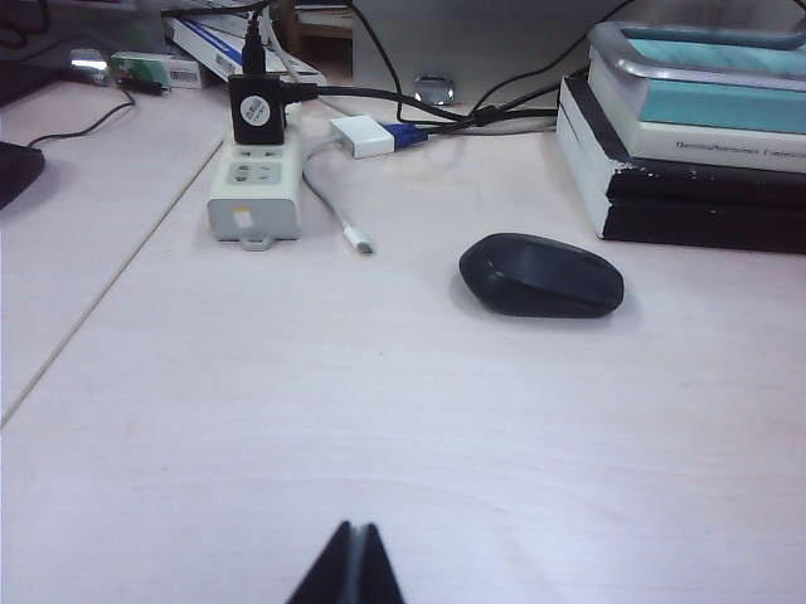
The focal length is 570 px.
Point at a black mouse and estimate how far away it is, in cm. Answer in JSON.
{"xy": [542, 274], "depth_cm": 32.1}
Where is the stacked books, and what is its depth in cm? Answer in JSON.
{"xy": [686, 190], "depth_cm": 40.0}
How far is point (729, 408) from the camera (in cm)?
28.9
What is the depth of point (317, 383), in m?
0.287
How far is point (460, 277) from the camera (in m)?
0.366
